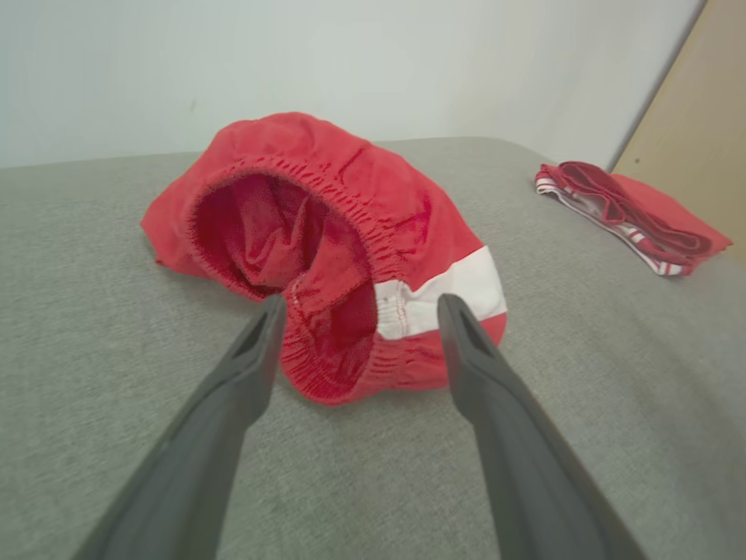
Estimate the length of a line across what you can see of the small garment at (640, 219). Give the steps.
Actual size: about 16.6 cm
Endpoints: (561, 164), (702, 262)
Size in the image = sqrt((702 - 561)^2 + (262 - 164)^2) = 172 px
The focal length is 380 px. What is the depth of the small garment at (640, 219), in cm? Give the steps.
Depth = focal length * actual size / size in the image = 380 * 16.6 / 172 = 36.7 cm
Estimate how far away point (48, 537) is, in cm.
11.8
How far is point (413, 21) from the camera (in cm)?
58.7
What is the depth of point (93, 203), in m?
0.251
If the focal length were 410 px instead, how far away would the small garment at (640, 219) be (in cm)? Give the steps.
Depth = focal length * actual size / size in the image = 410 * 16.6 / 172 = 39.6 cm
